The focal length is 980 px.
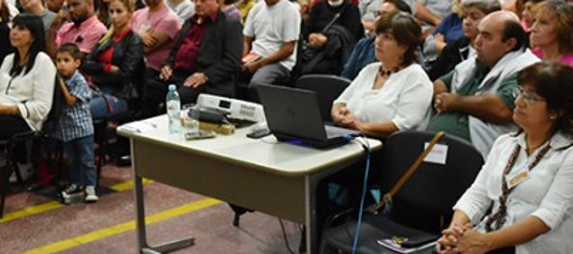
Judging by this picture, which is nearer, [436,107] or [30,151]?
[436,107]

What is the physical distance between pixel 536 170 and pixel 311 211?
2.82 feet

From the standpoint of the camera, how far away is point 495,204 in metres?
3.46

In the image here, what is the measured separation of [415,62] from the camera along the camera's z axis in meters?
4.47

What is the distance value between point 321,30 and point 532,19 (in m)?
2.53

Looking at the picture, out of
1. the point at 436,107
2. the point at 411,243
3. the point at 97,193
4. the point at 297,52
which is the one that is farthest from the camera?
the point at 297,52

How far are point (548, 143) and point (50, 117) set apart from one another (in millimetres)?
3109

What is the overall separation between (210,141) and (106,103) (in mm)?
2031

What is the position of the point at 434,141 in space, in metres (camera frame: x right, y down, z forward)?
(0.55, 0.06, 3.73)

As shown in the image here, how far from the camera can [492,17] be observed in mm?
4211

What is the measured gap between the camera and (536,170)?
335cm

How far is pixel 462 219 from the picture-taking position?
3439 mm

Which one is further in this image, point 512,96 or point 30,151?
point 30,151

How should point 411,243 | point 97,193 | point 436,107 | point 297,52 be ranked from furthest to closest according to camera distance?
point 297,52 > point 97,193 > point 436,107 > point 411,243

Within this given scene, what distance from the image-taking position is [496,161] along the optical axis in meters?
3.50

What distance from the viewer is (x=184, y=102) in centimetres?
626

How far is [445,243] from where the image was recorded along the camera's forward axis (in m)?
3.28

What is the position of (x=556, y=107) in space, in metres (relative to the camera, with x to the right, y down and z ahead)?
(0.88, -0.06, 3.33)

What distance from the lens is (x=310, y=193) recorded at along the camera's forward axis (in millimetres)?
3729

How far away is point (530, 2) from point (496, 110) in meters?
1.51

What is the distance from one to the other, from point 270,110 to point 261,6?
9.77 ft

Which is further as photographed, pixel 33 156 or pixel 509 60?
pixel 33 156

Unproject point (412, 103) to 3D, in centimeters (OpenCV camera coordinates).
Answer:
(54, -10, 431)
